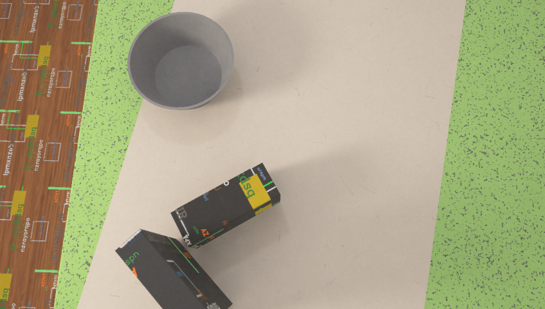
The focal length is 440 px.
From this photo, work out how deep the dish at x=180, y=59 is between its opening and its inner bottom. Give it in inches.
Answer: 1.5
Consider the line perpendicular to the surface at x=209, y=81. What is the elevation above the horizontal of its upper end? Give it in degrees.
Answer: 90
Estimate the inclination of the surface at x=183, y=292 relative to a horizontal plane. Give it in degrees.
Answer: 0
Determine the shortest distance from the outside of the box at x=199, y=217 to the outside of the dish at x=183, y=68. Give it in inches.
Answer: 3.1
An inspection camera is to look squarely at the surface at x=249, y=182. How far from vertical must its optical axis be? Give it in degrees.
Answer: 0
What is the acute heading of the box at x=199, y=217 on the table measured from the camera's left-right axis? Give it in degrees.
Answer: 29
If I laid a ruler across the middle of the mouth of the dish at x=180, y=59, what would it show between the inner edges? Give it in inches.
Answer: 4.0
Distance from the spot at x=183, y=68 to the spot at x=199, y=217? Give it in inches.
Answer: 6.8
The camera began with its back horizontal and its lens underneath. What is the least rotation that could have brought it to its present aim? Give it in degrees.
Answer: 14
